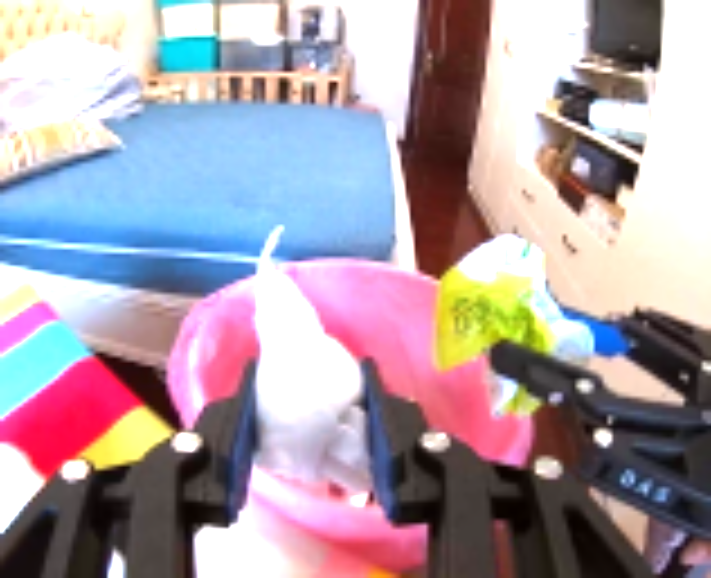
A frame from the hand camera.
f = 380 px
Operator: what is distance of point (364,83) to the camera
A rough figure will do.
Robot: about 3.47 meters
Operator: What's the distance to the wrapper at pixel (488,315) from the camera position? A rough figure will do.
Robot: about 0.16 meters
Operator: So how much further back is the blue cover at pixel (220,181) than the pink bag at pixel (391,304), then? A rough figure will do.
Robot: about 0.50 meters
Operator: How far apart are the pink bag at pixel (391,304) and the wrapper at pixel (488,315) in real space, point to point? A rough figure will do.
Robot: about 0.19 meters
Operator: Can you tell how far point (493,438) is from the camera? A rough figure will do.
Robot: about 0.25 meters
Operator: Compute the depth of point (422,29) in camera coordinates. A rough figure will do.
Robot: about 2.96 meters
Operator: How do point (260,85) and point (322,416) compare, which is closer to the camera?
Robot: point (322,416)
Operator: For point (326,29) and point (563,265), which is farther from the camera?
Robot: point (326,29)
